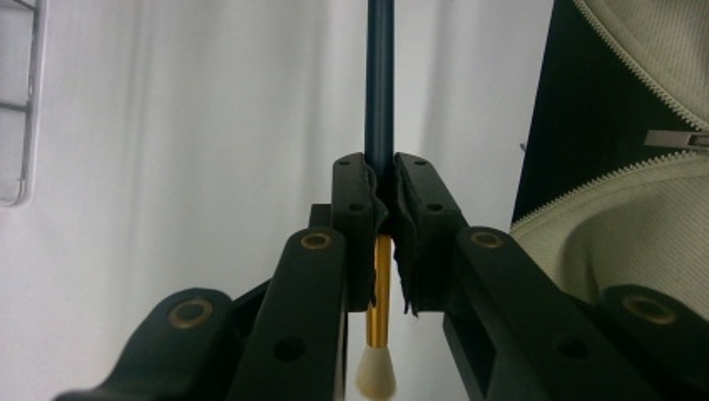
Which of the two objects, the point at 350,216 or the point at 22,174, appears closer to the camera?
the point at 350,216

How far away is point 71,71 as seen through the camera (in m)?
0.155

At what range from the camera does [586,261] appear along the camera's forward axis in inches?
8.64

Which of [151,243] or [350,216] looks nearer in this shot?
[350,216]

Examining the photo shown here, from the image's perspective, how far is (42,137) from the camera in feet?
0.518

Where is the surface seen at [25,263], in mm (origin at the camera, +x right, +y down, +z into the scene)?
(-149, 28, 163)

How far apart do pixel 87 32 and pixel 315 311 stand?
174 millimetres

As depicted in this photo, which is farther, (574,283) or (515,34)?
(574,283)

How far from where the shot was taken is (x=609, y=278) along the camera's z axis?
20.4 centimetres

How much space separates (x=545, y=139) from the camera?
18.8 centimetres

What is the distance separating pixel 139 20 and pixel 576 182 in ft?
0.738

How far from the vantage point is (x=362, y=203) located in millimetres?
73

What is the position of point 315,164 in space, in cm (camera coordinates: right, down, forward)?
(-1.8, -1.6, 16.4)

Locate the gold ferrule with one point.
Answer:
(382, 289)

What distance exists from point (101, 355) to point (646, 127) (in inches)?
11.06

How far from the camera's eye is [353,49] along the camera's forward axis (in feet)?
0.523

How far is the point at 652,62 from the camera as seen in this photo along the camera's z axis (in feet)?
0.574

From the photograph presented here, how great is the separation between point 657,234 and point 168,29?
248 mm
